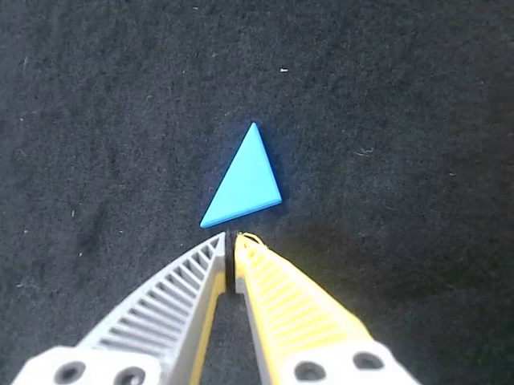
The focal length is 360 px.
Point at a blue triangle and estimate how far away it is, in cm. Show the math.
Position in the image: (245, 177)
Endpoints: (226, 174), (280, 202)
Span in the image = √((280 − 226)² + (202 − 174)²) = 61 px
Real span ≈ 2.4 cm
Depth = focal length × real span / span in the image = 360 × 2.4 / 61 = 14.2 cm
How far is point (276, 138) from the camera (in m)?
0.151
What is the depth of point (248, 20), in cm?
16.3
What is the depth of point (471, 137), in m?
0.137
